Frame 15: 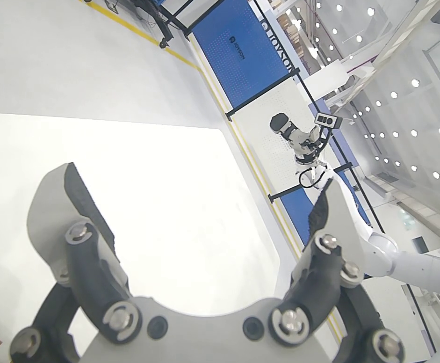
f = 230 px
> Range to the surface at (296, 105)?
3.04 meters.
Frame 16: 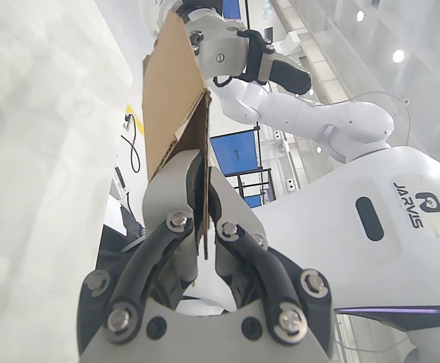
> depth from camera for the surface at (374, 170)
0.38 meters.
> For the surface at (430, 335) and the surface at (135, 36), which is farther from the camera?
The surface at (135, 36).
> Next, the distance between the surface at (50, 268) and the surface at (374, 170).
0.51 meters.
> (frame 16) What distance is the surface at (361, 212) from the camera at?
0.36 meters.
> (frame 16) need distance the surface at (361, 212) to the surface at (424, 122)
4.68 meters.
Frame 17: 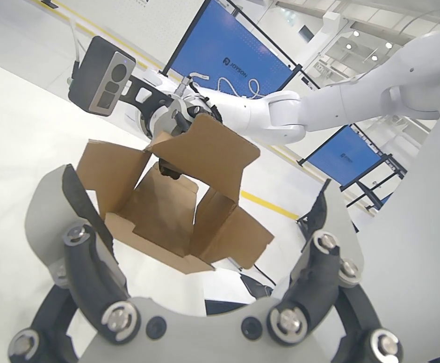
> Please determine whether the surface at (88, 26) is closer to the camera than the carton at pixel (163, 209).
No.
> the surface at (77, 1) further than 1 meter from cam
Yes.
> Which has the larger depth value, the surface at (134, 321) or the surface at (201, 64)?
The surface at (201, 64).
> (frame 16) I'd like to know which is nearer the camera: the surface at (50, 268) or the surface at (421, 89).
The surface at (50, 268).
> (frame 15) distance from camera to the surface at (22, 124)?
0.25 meters.
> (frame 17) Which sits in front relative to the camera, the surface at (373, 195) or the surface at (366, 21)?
The surface at (373, 195).
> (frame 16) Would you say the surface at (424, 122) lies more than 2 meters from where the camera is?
Yes.
